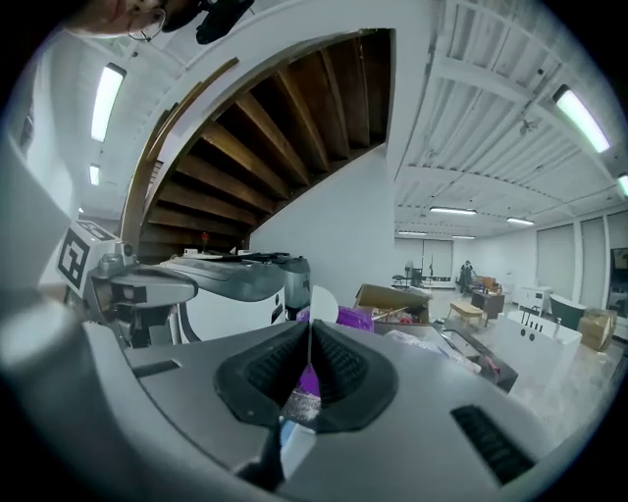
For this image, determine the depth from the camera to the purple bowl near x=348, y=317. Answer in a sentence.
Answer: The purple bowl near x=348, y=317 is at a depth of 34.0 centimetres.
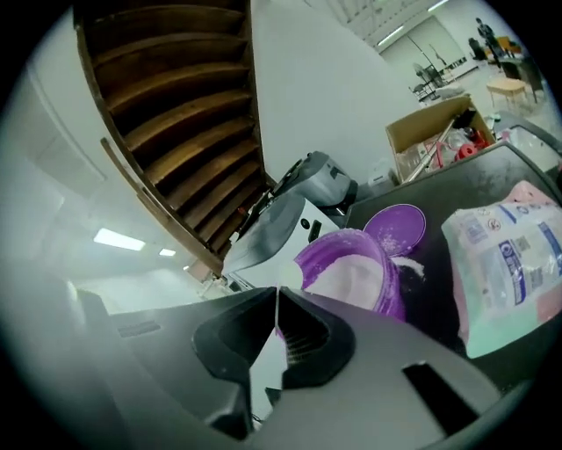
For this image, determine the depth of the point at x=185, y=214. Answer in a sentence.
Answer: The point at x=185, y=214 is at a depth of 115.2 centimetres.
